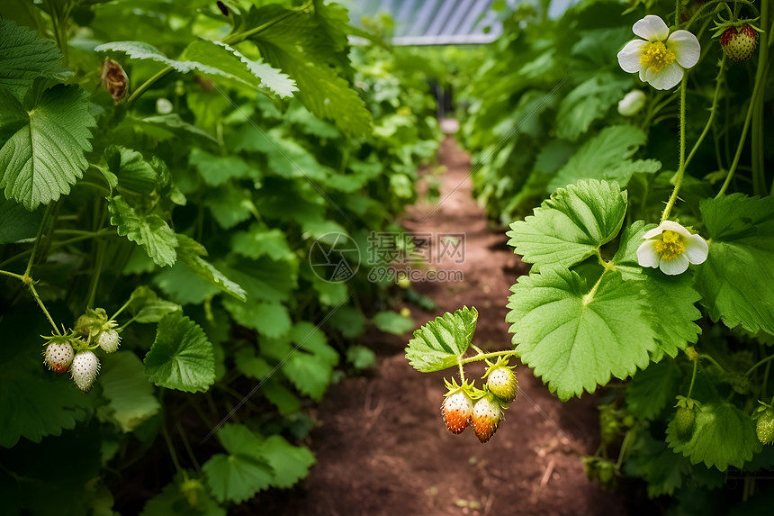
- Pixel x=588, y=215 is how far from the camera?
- roughly 243mm
- The ripening strawberry seen at x=486, y=417 is how far from the camera?
- roughly 221mm
- The green leaf seen at x=580, y=329 is how far from the camera?
- roughly 219mm
- The strawberry cluster seen at x=481, y=402 is how far from the camera?
- roughly 223mm
- The white strawberry flower seen at x=659, y=53 is how far from the camera?
- roughly 237mm
